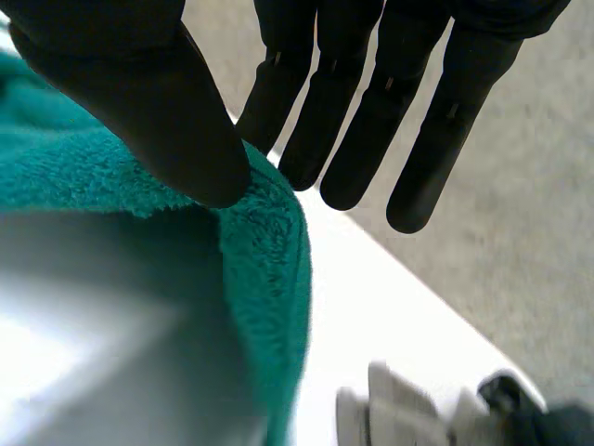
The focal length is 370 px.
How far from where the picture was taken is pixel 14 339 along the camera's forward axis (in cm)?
18.2

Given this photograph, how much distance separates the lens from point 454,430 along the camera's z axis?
287mm

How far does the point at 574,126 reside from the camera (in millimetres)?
464

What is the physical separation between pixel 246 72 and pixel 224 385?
0.549m

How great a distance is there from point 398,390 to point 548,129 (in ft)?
1.291

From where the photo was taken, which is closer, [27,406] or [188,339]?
[27,406]

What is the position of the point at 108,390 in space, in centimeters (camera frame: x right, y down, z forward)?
(-9.7, 8.9, 18.9)

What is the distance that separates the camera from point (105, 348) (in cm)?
20.2

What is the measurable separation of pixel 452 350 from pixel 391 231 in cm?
20.1

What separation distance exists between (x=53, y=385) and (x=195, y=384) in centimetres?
7.3

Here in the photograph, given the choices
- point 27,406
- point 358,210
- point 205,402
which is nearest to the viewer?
point 27,406

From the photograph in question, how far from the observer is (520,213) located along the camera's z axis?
0.507 metres

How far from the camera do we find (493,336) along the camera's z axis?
0.551 m

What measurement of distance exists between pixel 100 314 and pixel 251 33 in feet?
1.782

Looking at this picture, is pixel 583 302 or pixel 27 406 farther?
pixel 583 302

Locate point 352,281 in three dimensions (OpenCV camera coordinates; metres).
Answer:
(0.071, 0.074, 0.442)

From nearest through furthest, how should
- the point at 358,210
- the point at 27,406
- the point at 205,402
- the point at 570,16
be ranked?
the point at 27,406 < the point at 205,402 < the point at 570,16 < the point at 358,210

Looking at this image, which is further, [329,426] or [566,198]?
[566,198]

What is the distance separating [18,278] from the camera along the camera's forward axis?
0.667 ft

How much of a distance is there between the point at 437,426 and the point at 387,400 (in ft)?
0.154

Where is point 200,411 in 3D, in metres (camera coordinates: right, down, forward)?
(-0.053, 0.110, 0.208)

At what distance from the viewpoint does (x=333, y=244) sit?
489mm

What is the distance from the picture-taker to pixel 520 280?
1.710ft
